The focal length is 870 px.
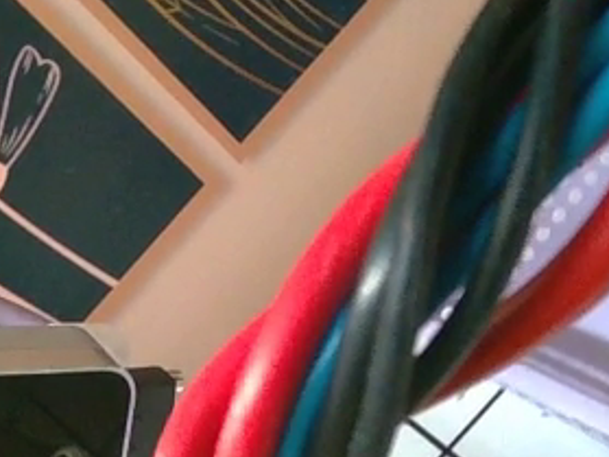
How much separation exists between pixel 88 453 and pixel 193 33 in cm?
54.9

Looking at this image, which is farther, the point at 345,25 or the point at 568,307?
the point at 345,25

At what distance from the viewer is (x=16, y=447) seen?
0.148 m

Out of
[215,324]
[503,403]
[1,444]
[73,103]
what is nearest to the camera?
[1,444]

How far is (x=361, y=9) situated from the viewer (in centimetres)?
72.5

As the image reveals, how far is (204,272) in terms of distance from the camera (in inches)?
27.90

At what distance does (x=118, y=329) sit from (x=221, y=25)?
0.817ft

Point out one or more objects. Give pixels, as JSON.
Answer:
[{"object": "twisted cables", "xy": [428, 350]}]

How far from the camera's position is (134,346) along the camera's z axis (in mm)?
694

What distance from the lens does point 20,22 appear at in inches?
24.23

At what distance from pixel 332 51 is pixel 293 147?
0.268ft

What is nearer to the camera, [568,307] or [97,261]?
[568,307]

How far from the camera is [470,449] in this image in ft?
1.570

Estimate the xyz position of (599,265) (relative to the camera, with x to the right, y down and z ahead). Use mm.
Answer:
(18, 2, 56)

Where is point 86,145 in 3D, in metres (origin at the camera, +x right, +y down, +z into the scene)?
(-0.166, -0.062, 0.651)

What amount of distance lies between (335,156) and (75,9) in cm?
24.0

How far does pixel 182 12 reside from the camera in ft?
2.180

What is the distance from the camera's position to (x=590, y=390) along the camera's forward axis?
0.453 m
